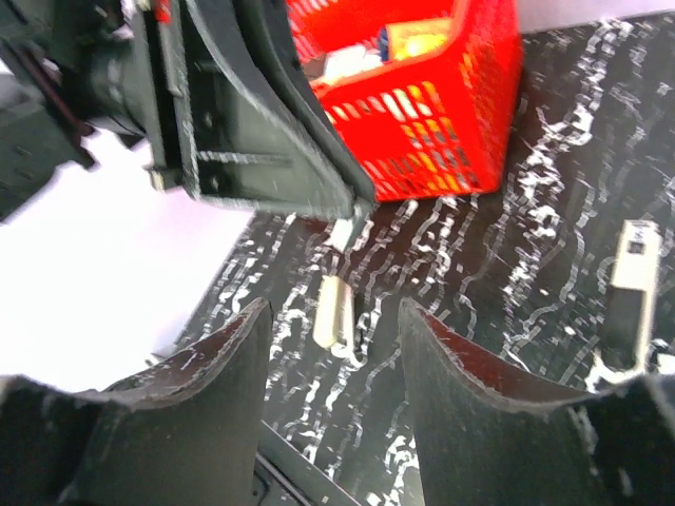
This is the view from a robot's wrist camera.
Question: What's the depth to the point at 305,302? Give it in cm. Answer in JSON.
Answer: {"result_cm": 62.8}

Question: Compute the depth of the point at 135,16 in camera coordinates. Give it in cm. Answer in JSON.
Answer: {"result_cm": 17.6}

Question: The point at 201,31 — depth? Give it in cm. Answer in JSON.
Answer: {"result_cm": 16.9}

